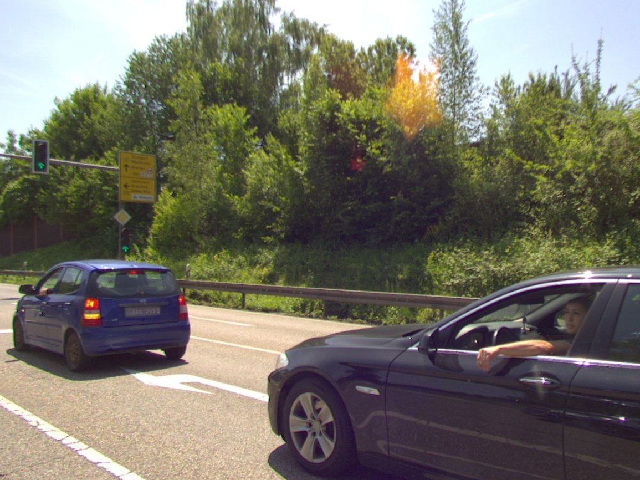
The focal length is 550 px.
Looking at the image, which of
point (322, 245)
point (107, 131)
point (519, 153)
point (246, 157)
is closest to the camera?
point (519, 153)

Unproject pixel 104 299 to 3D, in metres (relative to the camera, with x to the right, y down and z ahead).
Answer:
(-2.81, 0.76, 7.50)

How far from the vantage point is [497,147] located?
17688 mm

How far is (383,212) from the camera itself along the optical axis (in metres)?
18.8

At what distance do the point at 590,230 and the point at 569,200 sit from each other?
1450 mm

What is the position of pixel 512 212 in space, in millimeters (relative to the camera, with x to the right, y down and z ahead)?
(5806, -822, 16300)

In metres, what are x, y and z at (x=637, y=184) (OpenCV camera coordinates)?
(8.41, -1.44, 14.07)

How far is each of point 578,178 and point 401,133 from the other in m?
5.89

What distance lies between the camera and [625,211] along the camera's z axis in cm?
1417

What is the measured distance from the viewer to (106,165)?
123 feet

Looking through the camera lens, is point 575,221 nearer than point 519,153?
Yes

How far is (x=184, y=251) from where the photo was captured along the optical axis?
2841cm

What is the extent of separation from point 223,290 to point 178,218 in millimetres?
11601

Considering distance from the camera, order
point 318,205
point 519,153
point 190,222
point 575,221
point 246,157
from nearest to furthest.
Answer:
point 575,221, point 519,153, point 318,205, point 246,157, point 190,222

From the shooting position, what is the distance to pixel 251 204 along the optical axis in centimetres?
2561

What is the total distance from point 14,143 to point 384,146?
46.3 m

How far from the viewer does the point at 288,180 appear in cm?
2336

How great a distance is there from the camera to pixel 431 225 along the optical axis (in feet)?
58.8

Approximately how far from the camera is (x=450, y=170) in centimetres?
1868

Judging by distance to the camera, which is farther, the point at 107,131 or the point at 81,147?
the point at 81,147

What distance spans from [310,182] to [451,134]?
8.39 meters

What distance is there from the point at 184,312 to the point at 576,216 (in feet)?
37.0

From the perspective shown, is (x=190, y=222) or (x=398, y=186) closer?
(x=398, y=186)
